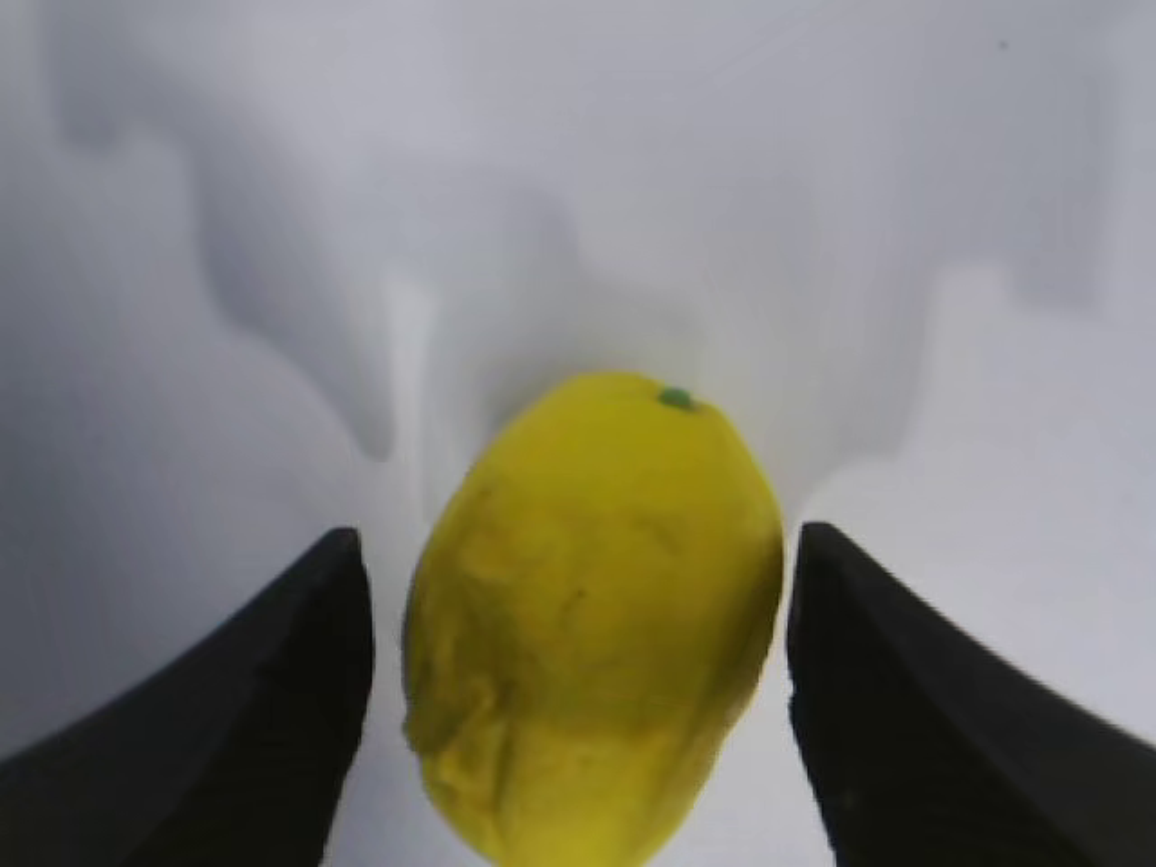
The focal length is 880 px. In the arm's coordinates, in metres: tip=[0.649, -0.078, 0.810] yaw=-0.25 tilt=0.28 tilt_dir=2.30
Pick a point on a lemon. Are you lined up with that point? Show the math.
Lemon: pixel (596, 615)
Where the gripper would land: (573, 586)
Gap right in the image ≈ 0.007 m
Gap up in the image ≈ 0.009 m (measured parallel to the ground, though from here the point appears below the landing spot)
Image right, in the arm's axes = (cos(yaw), sin(yaw)) = (cos(-0.25), sin(-0.25)) = (0.969, -0.247)
Image up, in the arm's axes = (-sin(yaw), cos(yaw)) = (0.247, 0.969)
Move = gap right × image right + gap up × image up = 0.007 × (0.969, -0.247) + 0.009 × (0.247, 0.969) = (0.009, 0.007) m
Target = tip + move = (0.649, -0.078) + (0.009, 0.007) = (0.658, -0.071) m
Distance to move = √(0.009² + 0.007²) = 0.011 m
Lined up (within 0.02 m)? 0.011 < 0.02, so yes
